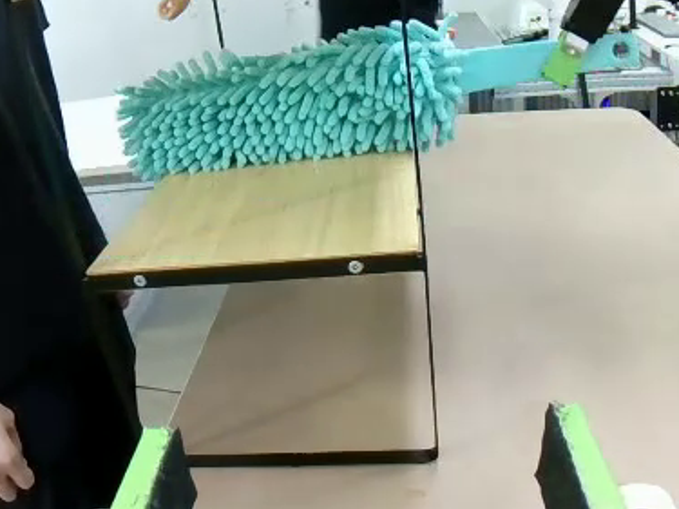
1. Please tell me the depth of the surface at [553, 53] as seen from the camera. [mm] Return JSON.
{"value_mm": 443}
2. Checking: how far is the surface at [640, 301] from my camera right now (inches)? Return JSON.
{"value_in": 22.0}
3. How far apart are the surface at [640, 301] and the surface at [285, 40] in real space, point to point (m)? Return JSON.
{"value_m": 3.233}
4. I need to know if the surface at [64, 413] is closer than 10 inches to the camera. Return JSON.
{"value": false}
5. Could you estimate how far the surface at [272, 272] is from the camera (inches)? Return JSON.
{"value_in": 14.3}
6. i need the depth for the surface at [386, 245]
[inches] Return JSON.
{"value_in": 14.1}
